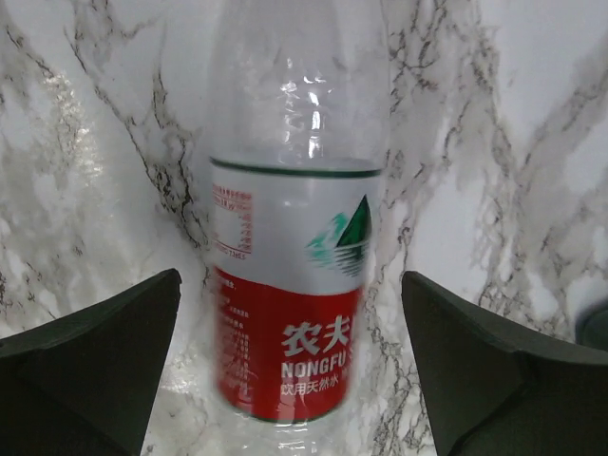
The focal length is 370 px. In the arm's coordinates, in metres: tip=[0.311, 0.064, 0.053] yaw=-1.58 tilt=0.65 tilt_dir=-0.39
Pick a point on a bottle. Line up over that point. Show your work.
Bottle: at (296, 176)
Where the gripper would land: (290, 279)
Gap right in the picture: about -0.002 m
Gap up in the picture: about 0.044 m
Picture right, in the arm's axes = (cos(yaw), sin(yaw)) = (cos(-1.58), sin(-1.58)) = (-0.009, -1.000)
Picture up, in the arm's axes = (-sin(yaw), cos(yaw)) = (1.000, -0.009)
Move = gap right * picture right + gap up * picture up = -0.002 * (-0.009, -1.000) + 0.044 * (1.000, -0.009) = (0.044, 0.002) m
Target = tip + move = (0.311, 0.064) + (0.044, 0.002) = (0.355, 0.066) m
Distance to move = sqrt(0.044^2 + 0.002^2) = 0.044 m
Already lined up (within 0.02 m)? 0.044 >= 0.02, so no
